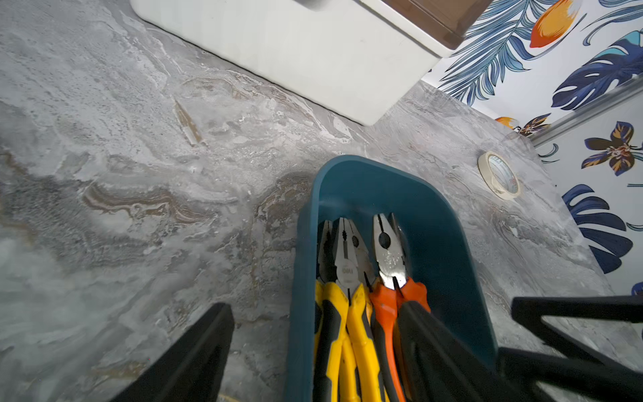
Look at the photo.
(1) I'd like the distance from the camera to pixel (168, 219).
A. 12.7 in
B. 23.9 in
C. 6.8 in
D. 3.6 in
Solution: C. 6.8 in
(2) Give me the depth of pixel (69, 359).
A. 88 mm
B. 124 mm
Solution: B. 124 mm
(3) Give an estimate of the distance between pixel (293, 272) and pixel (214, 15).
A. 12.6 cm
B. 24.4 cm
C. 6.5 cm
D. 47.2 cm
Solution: B. 24.4 cm
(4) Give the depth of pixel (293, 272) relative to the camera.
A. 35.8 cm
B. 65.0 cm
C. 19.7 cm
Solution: C. 19.7 cm
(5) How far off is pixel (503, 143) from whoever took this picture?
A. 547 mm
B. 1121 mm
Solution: A. 547 mm
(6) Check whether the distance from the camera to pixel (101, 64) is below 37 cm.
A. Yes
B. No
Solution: A. Yes
